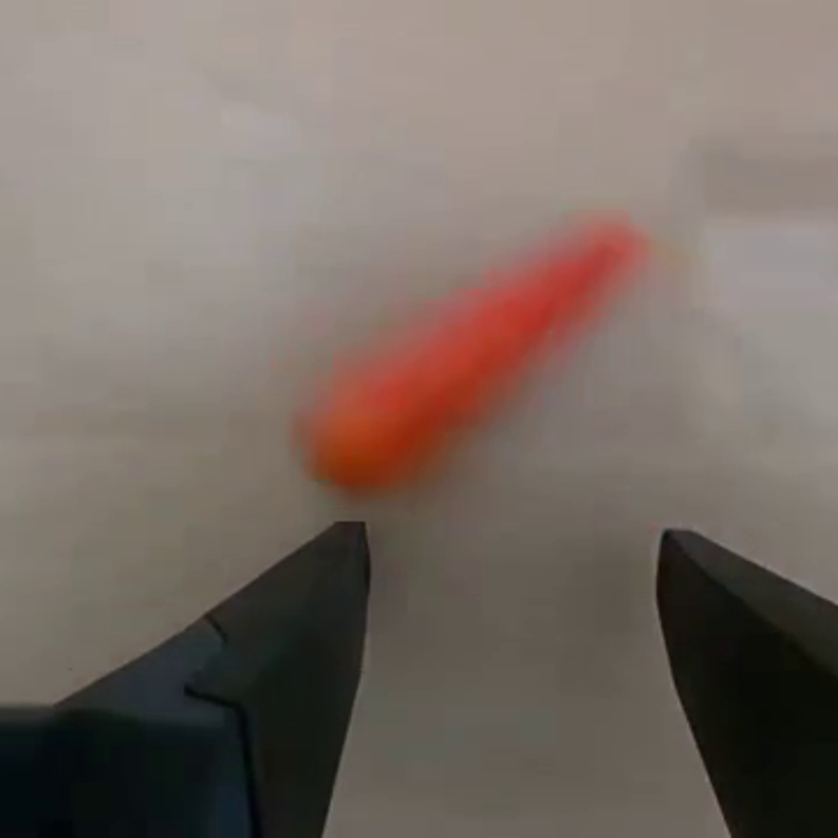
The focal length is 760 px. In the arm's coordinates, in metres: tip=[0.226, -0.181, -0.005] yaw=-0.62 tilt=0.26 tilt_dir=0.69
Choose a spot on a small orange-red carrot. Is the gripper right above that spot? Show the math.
Small orange-red carrot: at (469, 359)
Where the gripper would land: (516, 545)
Error right in the image ≈ -0.008 m
Error up in the image ≈ 0.028 m
Image right, in the arm's axes = (cos(yaw), sin(yaw)) = (cos(-0.62), sin(-0.62)) = (0.814, -0.581)
Image up, in the arm's axes = (-sin(yaw), cos(yaw)) = (0.581, 0.814)
Move = error right × image right + error up × image up = -0.008 × (0.814, -0.581) + 0.028 × (0.581, 0.814) = (0.010, 0.027) m
Goal = tip + move = (0.226, -0.181) + (0.010, 0.027) = (0.236, -0.154) m
Length of the move = √(0.010² + 0.027²) = 0.029 m
Lined up (within 0.02 m)? 0.029 ≥ 0.02, so no
